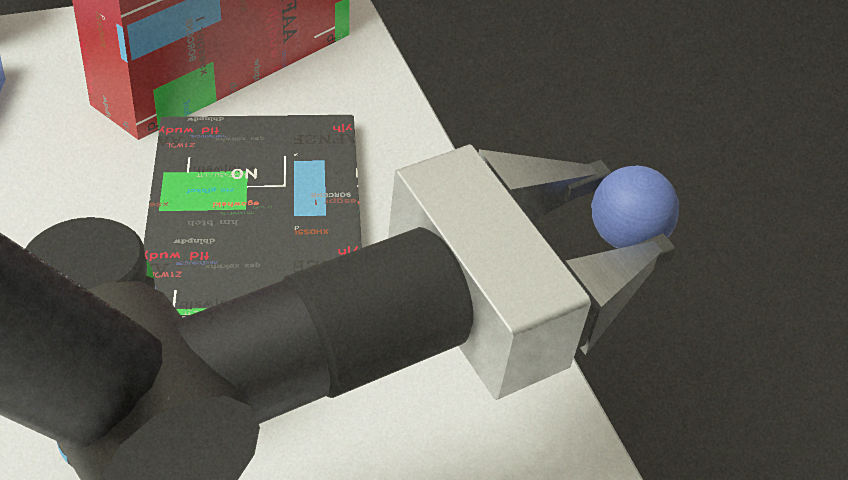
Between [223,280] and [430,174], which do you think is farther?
[223,280]

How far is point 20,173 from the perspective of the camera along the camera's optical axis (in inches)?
33.04

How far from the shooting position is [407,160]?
2.847ft

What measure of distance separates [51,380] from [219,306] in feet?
0.33

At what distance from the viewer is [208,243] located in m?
0.77

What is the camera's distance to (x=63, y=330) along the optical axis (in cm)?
39.6

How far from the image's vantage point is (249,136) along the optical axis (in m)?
0.86

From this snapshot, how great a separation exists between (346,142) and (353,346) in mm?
389

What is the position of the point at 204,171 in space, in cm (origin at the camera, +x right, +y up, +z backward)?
(-14.7, 4.6, -82.6)

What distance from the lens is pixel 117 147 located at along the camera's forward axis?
86.5cm

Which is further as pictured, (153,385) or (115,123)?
(115,123)

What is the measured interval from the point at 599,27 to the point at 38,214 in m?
1.99

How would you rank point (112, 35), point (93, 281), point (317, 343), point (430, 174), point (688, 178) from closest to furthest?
point (317, 343), point (430, 174), point (93, 281), point (112, 35), point (688, 178)

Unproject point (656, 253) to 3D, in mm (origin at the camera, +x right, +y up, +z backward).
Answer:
(103, -6, -542)

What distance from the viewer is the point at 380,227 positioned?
81.2cm

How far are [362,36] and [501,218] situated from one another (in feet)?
1.63

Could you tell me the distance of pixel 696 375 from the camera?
189.1 centimetres
